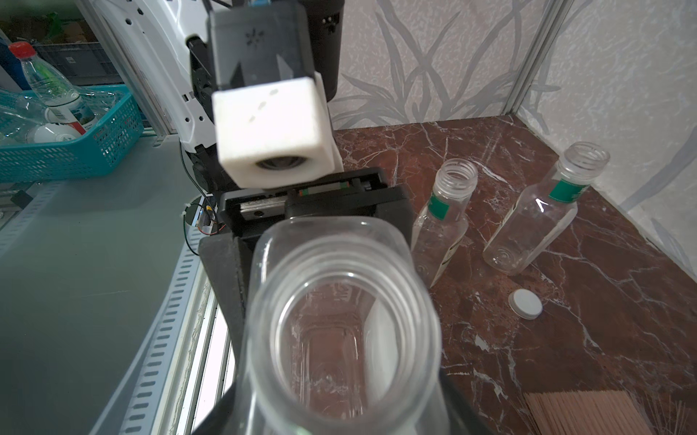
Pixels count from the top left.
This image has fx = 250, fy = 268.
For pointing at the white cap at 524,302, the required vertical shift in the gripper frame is down.
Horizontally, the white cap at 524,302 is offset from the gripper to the right.
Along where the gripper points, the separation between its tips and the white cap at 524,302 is 212mm.
